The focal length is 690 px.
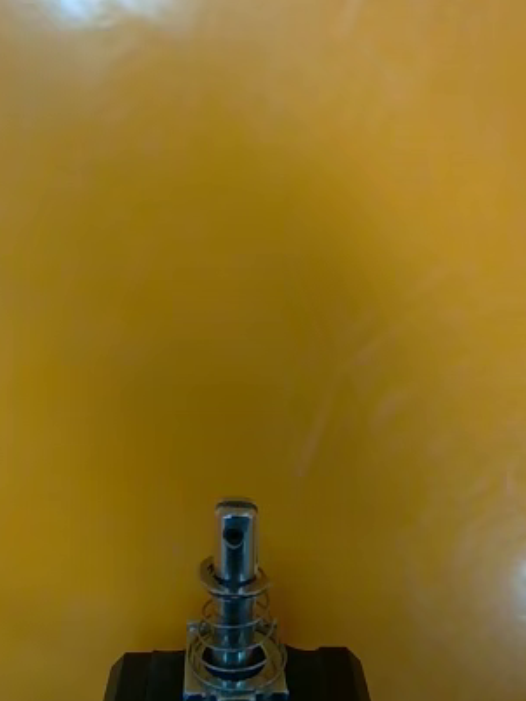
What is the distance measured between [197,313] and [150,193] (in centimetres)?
1.7

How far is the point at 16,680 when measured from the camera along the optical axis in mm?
109

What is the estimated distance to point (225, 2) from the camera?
0.082 m

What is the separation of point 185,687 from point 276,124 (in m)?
0.075

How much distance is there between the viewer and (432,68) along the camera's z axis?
86 millimetres

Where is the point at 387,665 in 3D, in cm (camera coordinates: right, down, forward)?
(2.0, 5.2, 11.3)

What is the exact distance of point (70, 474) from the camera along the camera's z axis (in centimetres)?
9.8

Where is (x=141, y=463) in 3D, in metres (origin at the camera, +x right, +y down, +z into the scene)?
(-0.018, 0.016, 0.099)

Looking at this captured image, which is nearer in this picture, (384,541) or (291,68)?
(291,68)

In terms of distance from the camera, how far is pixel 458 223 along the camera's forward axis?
0.092 metres

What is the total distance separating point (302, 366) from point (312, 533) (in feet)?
0.089

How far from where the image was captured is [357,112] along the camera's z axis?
8.7cm

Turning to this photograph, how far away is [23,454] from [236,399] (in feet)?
0.103

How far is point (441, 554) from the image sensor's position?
10.8 cm

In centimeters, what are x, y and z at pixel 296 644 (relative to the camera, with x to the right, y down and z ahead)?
(0.5, 4.8, 11.1)

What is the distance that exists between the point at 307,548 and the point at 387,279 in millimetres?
43

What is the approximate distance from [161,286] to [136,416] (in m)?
0.019

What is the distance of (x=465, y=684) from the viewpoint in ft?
0.380

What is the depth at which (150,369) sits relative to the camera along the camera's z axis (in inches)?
3.73
